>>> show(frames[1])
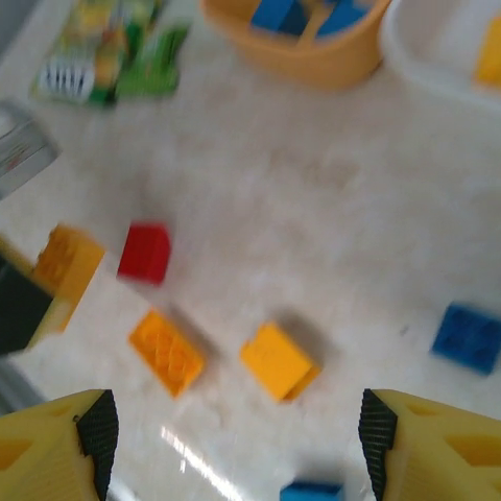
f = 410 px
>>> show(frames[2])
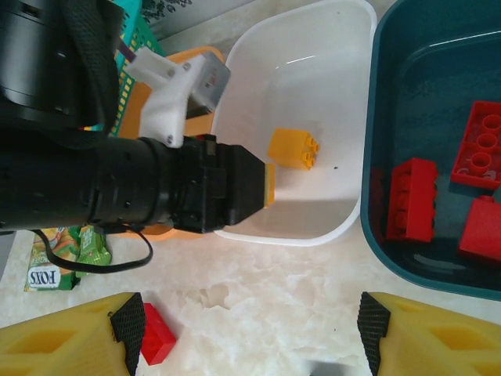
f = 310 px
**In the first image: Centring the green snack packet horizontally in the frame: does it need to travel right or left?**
Right.

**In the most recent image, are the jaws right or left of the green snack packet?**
Right.

